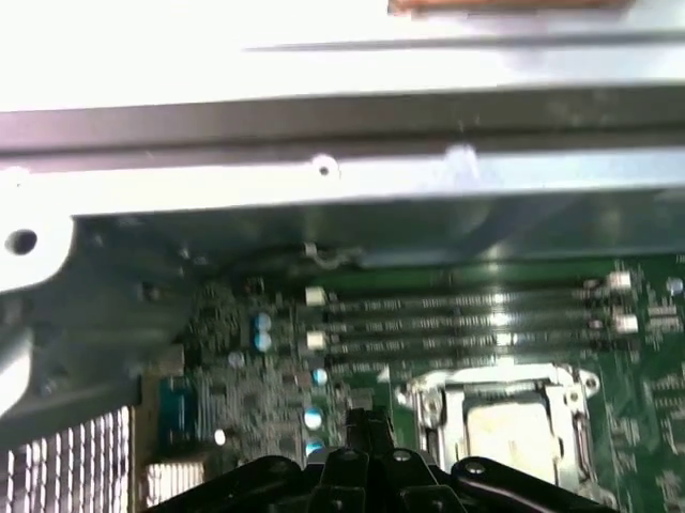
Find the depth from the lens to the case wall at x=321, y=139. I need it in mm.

71 mm

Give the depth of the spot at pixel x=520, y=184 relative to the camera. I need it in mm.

71 mm

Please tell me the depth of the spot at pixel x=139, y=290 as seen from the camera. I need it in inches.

4.8 in

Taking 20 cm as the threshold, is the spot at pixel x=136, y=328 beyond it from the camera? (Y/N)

N

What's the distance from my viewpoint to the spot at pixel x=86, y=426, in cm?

14.0 cm

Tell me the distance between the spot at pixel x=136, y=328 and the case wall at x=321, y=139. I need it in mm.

91 mm

